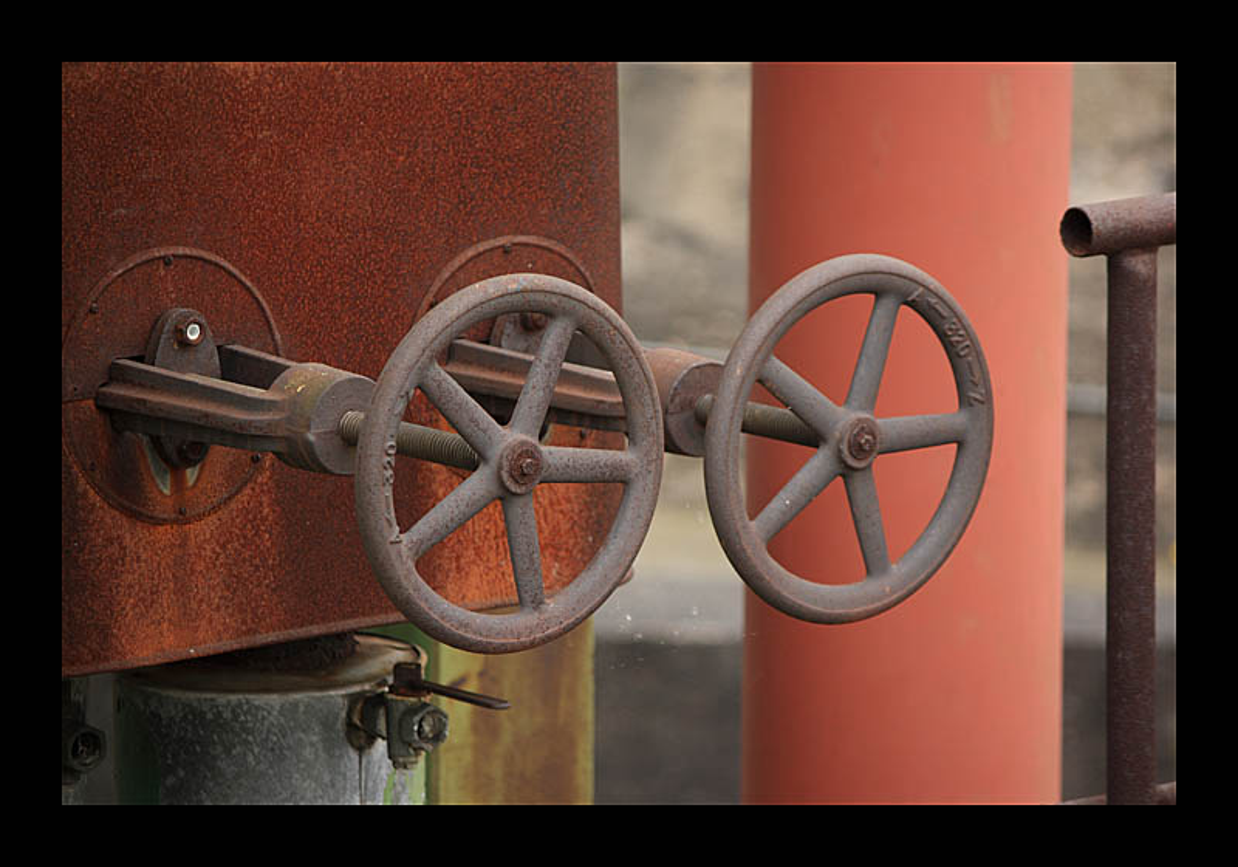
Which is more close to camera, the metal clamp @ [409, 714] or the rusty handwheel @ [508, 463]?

The rusty handwheel is the nearer one.

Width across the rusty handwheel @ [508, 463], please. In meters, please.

roughly 0.300 meters

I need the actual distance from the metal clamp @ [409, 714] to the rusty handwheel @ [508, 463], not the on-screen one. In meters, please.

Looks like 0.557 meters.

